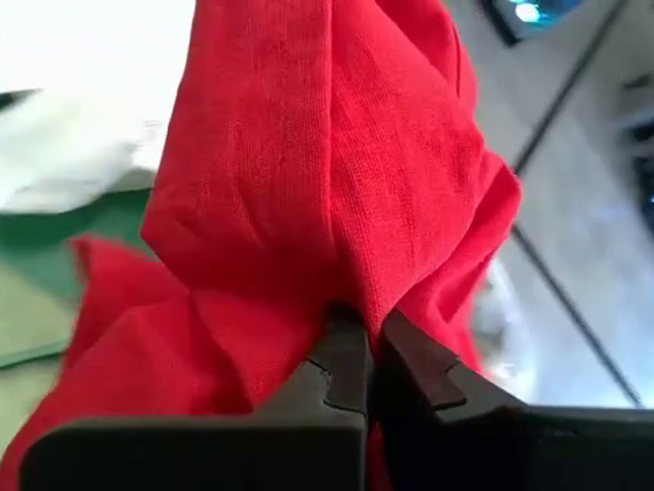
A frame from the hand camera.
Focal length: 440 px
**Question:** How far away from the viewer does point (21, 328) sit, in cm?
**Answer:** 23.2 cm

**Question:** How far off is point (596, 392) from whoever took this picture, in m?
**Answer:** 2.069 m

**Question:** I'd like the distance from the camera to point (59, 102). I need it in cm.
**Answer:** 26.4 cm

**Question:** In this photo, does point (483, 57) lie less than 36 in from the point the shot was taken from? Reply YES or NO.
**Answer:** NO

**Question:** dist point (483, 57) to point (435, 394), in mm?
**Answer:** 2395 mm

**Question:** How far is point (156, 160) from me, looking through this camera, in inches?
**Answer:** 11.0 in

